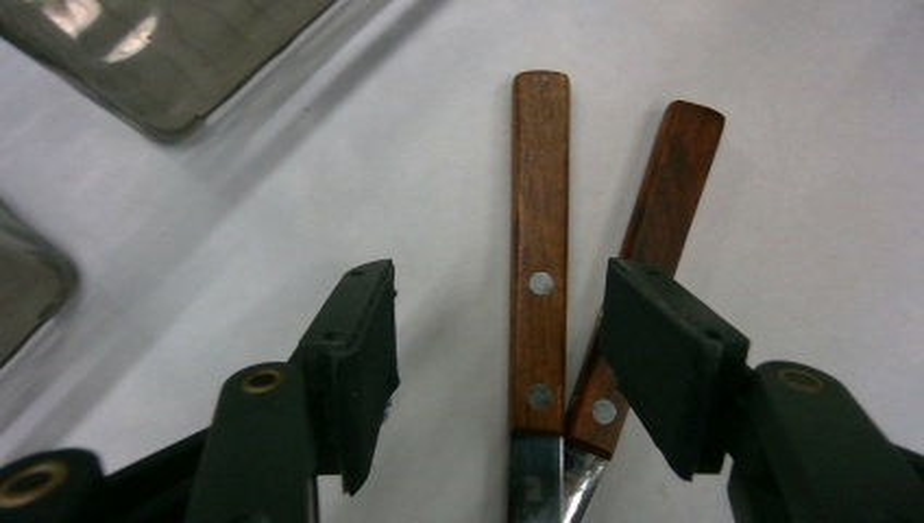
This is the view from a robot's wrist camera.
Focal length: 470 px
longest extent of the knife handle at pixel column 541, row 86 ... 3.7 inches
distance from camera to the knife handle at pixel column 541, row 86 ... 5.1 inches
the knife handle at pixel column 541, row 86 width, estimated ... 0.5 inches
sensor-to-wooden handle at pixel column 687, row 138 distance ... 5.0 inches
